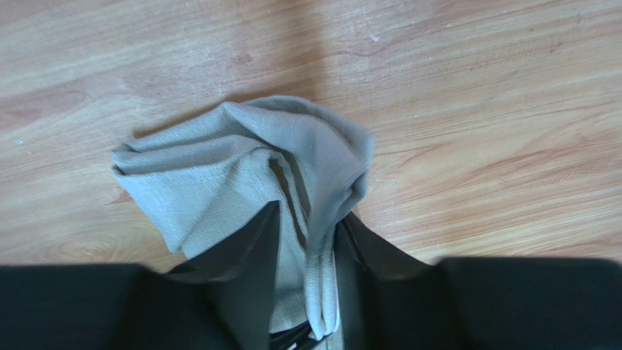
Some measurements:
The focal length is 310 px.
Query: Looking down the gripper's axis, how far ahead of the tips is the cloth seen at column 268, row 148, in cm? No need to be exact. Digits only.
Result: 4
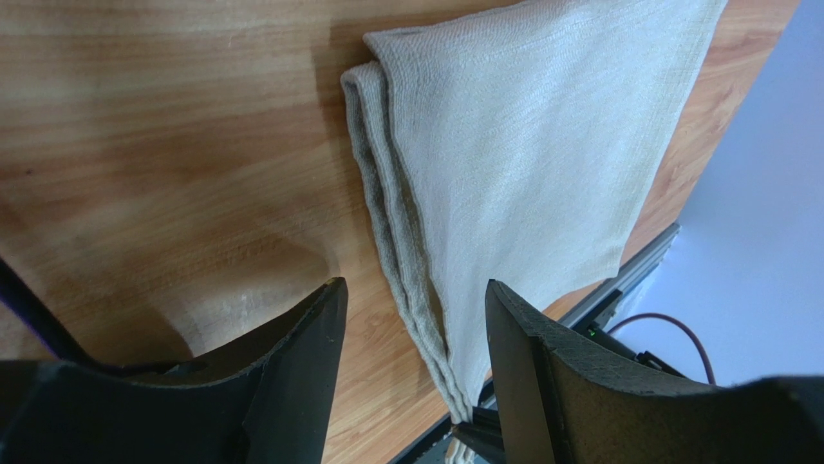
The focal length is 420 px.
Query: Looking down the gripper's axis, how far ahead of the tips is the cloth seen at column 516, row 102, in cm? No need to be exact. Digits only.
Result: 6
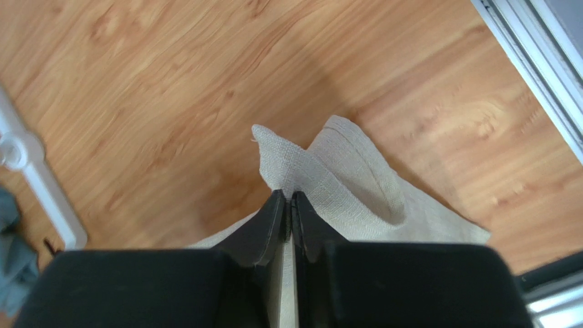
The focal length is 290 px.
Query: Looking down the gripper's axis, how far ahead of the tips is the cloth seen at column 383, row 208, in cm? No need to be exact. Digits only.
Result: 9
